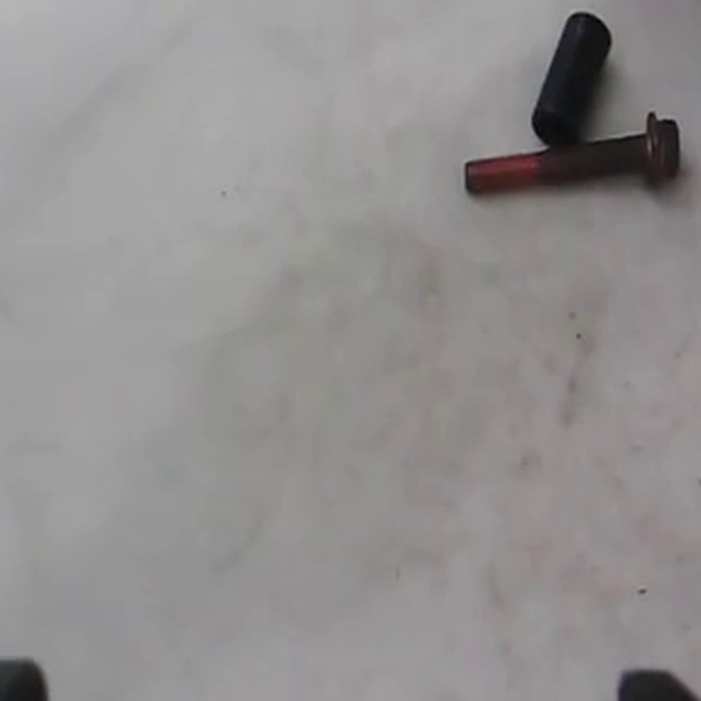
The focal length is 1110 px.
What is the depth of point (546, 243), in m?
0.334
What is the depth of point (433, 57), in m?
0.356
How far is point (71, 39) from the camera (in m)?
0.375
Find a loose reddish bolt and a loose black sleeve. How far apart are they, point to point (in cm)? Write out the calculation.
Loose reddish bolt: at (568, 161), depth ≈ 34.1 cm
Loose black sleeve: at (573, 71), depth ≈ 34.3 cm
Gap across the image ≈ 2.8 cm
Depth gap = 34.3 − 34.1 = 0.2 cm
Straight-line distance = √(gap across the image² + depth gap²) = √(2.8² + 0.2²) = 2.8 cm
